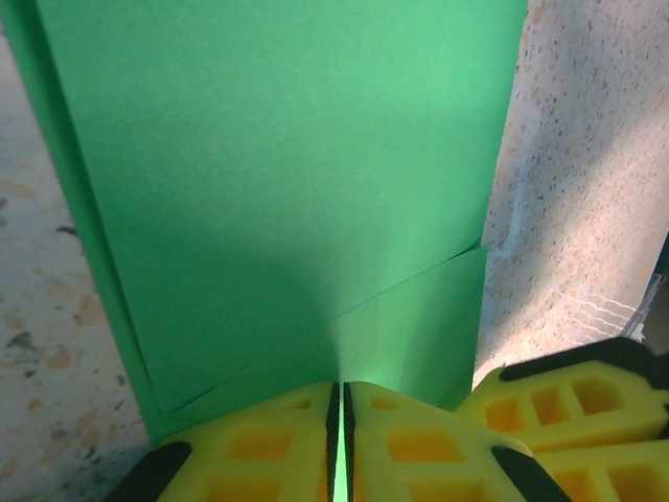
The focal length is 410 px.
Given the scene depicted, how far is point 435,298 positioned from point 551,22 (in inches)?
3.26

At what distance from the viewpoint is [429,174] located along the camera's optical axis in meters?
0.092

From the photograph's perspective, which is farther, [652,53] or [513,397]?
[652,53]

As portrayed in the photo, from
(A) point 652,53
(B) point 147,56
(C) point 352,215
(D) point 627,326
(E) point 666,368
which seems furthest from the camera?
(D) point 627,326

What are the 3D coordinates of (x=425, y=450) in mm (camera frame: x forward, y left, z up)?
(70, -16, -34)

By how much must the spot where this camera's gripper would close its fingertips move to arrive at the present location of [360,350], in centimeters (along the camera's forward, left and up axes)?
(0.2, -0.5, 1.1)

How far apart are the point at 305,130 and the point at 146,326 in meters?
0.038

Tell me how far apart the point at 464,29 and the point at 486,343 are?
4.43 inches

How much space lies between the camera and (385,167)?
3.20 inches

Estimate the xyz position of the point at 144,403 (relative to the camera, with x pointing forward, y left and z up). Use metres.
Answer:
(0.061, 0.029, -0.023)

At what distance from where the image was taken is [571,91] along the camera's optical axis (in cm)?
13.6

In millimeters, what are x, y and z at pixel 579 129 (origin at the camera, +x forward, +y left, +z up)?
(153, -93, 46)

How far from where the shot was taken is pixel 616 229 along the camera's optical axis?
25.1 cm

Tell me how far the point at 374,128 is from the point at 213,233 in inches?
1.42

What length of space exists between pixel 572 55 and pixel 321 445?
13.7 centimetres

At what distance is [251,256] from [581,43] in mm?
132

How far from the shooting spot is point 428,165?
0.091 metres

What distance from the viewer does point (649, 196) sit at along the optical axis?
297mm

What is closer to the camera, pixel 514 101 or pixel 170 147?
pixel 170 147

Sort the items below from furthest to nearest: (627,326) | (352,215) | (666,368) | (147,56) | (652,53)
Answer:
(627,326)
(652,53)
(666,368)
(352,215)
(147,56)

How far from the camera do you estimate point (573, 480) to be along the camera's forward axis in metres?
0.093

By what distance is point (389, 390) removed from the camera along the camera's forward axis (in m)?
0.082

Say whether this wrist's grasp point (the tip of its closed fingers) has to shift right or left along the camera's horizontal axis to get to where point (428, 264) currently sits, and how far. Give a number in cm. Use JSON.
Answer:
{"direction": "right", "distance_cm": 2.3}

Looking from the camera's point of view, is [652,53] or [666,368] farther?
[652,53]

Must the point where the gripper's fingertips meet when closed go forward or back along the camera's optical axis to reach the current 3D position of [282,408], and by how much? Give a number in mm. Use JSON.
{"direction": "back", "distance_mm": 19}

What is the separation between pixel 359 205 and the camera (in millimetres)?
79

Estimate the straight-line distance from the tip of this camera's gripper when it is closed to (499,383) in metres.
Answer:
0.053
